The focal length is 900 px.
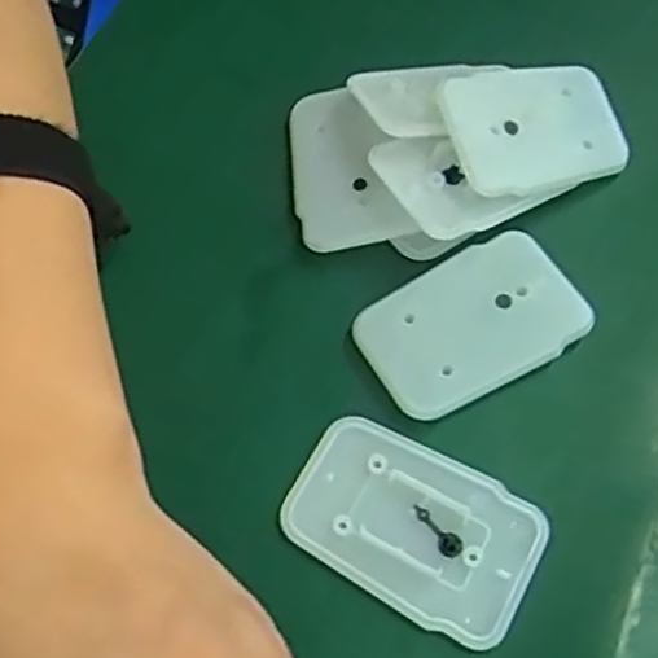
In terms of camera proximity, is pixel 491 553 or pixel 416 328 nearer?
pixel 491 553

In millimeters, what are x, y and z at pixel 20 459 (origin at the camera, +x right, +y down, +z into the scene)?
(-73, 31, 214)

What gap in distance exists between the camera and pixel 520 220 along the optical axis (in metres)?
0.289

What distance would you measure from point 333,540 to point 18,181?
0.435ft

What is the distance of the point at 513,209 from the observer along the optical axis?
0.287 metres

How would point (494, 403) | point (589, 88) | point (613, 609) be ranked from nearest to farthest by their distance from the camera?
point (613, 609) → point (494, 403) → point (589, 88)

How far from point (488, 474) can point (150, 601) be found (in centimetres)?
10.8

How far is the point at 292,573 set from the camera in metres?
0.257

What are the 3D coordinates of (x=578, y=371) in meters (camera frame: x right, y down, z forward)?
(0.076, 0.013, 0.278)

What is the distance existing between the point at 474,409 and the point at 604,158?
0.098 metres

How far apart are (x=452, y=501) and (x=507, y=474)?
0.059ft

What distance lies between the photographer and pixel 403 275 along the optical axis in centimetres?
29.3

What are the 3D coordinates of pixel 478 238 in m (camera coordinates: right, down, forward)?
(0.048, -0.029, 0.289)

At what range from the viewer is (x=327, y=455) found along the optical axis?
0.884 feet

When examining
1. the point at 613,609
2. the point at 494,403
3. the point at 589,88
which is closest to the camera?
the point at 613,609

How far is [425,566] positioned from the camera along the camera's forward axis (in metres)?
0.253

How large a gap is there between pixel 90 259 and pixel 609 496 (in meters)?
0.163

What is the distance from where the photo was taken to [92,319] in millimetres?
245

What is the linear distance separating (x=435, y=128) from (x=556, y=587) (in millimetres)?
145

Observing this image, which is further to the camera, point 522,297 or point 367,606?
point 522,297

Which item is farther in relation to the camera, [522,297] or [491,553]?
[522,297]

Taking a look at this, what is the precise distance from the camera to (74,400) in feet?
0.745

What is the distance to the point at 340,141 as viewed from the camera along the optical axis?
30.7cm
